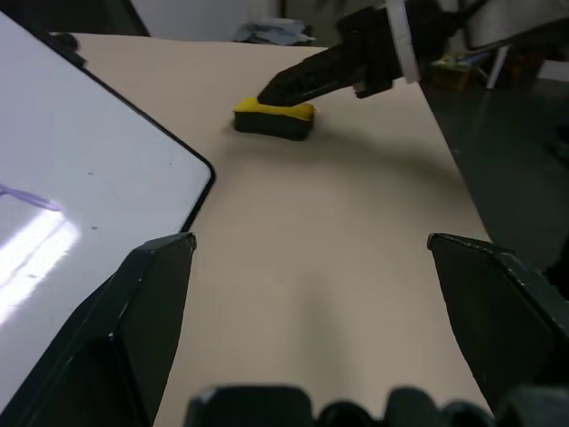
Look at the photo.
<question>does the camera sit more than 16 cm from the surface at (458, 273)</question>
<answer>No.</answer>
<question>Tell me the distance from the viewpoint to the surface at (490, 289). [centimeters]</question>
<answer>It's 7.3 cm away.</answer>
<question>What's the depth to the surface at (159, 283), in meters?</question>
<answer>The camera is 0.075 m from the surface at (159, 283).</answer>
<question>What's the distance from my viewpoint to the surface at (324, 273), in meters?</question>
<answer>About 0.199 m.</answer>
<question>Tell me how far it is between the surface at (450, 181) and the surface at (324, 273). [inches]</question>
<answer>Roughly 5.6 in.</answer>
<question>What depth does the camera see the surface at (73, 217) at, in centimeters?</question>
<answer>15.5 cm.</answer>
